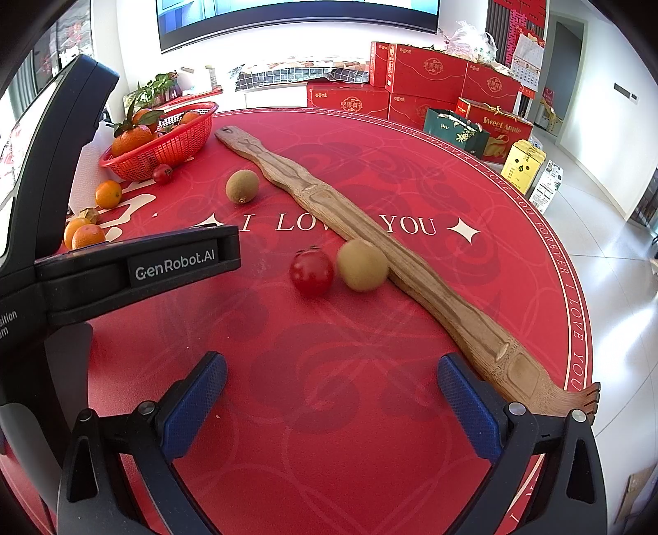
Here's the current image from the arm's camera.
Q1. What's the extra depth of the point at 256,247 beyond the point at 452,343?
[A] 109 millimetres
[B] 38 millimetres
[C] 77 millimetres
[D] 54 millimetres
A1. [B] 38 millimetres

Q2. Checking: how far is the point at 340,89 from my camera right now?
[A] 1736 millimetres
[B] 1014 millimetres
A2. [B] 1014 millimetres

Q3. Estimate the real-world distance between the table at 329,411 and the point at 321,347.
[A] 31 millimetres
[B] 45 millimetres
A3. [A] 31 millimetres

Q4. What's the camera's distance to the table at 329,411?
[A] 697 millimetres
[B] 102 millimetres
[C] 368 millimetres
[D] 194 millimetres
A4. [B] 102 millimetres

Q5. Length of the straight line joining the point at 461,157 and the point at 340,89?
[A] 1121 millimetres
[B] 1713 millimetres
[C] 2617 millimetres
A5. [A] 1121 millimetres

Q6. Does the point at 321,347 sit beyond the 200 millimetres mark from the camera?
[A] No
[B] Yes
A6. [A] No

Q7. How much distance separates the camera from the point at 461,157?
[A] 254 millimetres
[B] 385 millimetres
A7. [A] 254 millimetres

